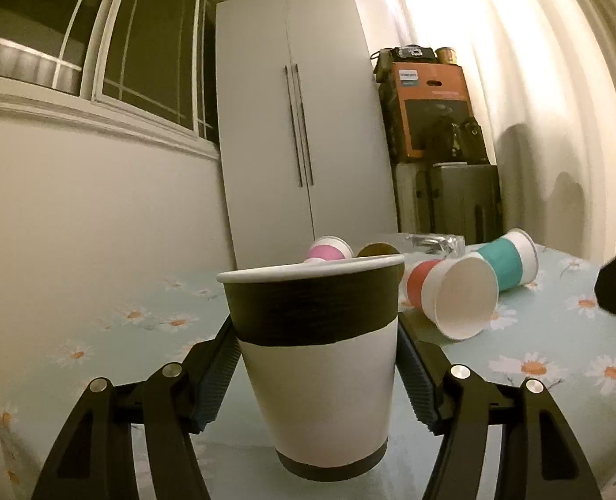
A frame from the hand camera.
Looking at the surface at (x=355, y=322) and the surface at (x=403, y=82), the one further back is the surface at (x=403, y=82).
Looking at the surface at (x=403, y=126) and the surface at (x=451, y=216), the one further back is the surface at (x=403, y=126).
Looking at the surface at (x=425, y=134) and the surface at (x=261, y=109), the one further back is the surface at (x=261, y=109).
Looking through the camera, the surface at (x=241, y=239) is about 162.9 cm away.
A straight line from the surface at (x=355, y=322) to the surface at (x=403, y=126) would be 136.8 cm long.
